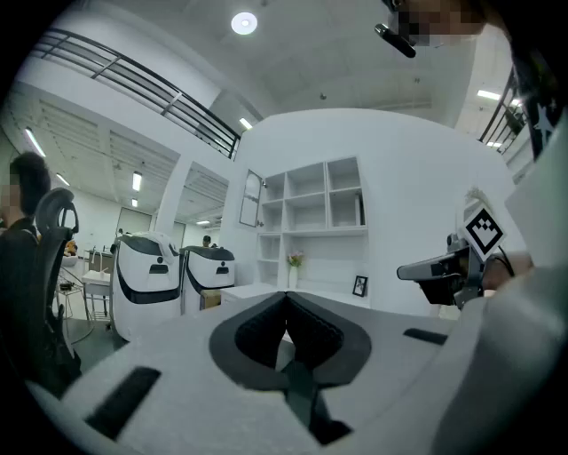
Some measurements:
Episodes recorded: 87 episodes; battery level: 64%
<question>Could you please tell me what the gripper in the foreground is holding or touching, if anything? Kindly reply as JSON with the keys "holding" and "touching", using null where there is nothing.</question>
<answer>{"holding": null, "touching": null}</answer>
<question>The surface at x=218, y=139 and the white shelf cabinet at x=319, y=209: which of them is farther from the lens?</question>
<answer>the surface at x=218, y=139</answer>
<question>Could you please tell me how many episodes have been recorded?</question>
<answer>87 episodes have been recorded.</answer>
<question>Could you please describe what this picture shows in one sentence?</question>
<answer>A fisheye view over a gripper shows a bright indoor room with a white shelving unit against a white wall, two large white-and-black machines, a person seated at the left, and part of another person at the upper right.</answer>
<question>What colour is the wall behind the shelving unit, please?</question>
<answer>White</answer>
